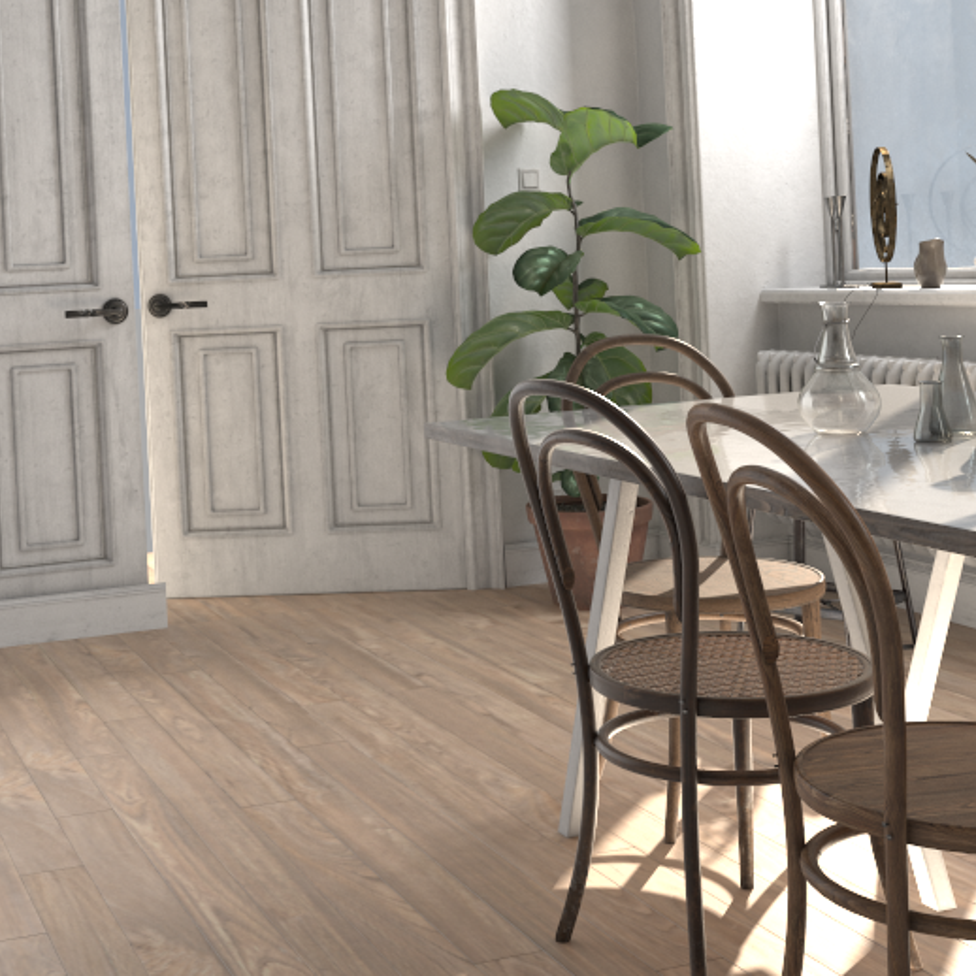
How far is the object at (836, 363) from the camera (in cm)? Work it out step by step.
Edges: (845, 302), (817, 432)
Actual size: about 22.4 cm
Apparent size = sqrt((845 - 817)^2 + (432 - 302)^2) = 133 px
Focal length: about 1670 px
Depth = focal length * actual size / apparent size = 1670 * 22.4 / 133 = 281.3 cm
